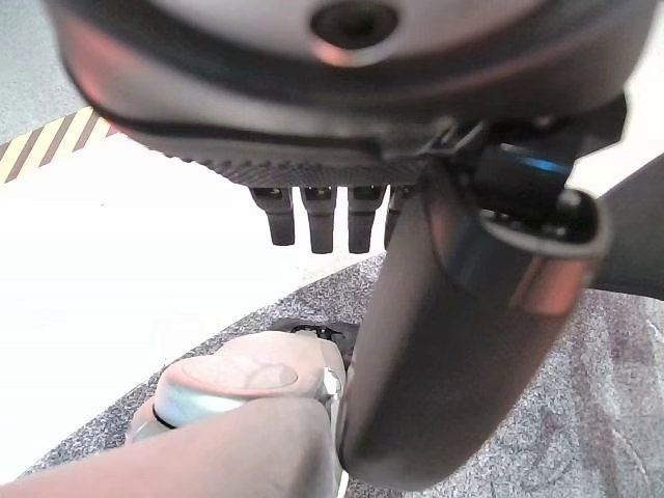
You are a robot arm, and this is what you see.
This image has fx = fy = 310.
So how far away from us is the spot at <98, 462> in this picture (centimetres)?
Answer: Approximately 9.4 cm.
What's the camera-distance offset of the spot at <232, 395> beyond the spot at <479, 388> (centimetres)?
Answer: Approximately 9.2 cm.
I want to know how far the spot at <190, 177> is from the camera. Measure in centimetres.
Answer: Approximately 52.6 cm.
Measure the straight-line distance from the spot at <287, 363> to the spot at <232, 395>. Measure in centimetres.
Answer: Approximately 6.1 cm.
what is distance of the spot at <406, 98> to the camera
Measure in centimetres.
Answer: Approximately 5.3 cm.
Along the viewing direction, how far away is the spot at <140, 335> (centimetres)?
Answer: Approximately 46.9 cm.
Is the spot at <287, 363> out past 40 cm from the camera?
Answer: No.
